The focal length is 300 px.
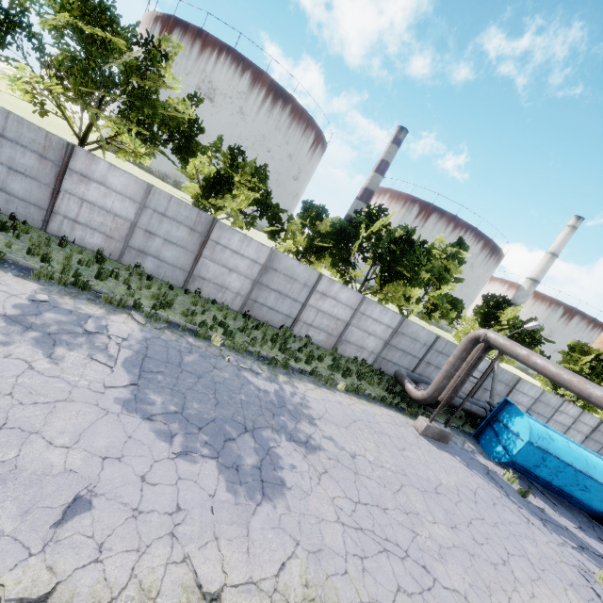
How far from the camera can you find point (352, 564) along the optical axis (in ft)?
19.2

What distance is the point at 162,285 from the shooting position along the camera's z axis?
13078mm

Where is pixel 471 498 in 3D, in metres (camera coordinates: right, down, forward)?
(5.87, 6.81, 10.41)

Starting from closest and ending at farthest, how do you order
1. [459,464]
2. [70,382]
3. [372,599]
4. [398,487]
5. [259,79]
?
1. [372,599]
2. [70,382]
3. [398,487]
4. [459,464]
5. [259,79]

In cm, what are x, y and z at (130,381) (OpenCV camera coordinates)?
(-408, 190, 720)

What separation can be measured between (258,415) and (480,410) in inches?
589

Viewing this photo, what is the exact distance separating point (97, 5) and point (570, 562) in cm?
2468

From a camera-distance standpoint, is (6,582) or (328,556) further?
(328,556)

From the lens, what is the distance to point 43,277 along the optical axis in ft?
30.3

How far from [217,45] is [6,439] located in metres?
79.9

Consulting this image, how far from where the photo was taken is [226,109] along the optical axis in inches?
2562

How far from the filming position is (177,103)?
51.4 ft

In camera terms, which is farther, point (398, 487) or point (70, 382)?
point (398, 487)

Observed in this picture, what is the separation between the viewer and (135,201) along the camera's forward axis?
41.7 feet

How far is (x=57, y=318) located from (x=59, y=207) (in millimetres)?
6876

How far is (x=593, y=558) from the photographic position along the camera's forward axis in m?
11.0

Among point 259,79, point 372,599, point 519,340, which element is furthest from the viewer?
point 259,79

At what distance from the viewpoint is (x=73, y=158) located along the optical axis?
11.8 meters

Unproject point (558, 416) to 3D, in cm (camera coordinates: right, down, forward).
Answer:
(2070, 931, 2431)

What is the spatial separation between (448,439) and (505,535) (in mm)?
4299

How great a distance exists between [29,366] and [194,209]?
9.00 meters

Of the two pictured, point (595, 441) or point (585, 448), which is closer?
point (585, 448)

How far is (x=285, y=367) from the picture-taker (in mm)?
12117
